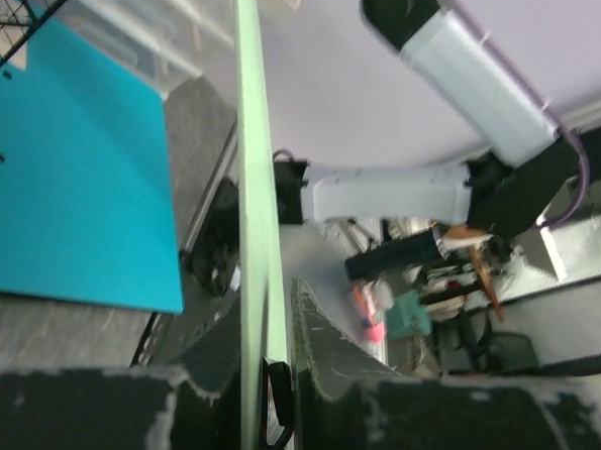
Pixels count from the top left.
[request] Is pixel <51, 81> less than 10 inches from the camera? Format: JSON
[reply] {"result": false}
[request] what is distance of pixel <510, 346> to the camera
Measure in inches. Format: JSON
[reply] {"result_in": 150.3}
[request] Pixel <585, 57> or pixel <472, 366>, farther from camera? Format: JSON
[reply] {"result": "pixel <472, 366>"}
